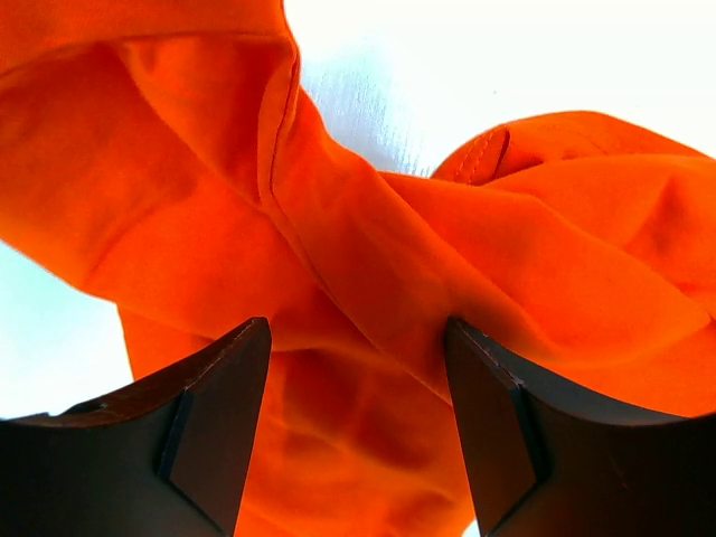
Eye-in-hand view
[request] Could you work out how far sideways the hand must move to line up with the cloth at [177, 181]? (in inches) Tell me briefly.
[reply] Around 3 inches to the left.
[request] Please estimate how far the cloth lies ahead of the gripper tips along its pointing axis. (in inches) Tell me briefly.
[reply] Still 2 inches.
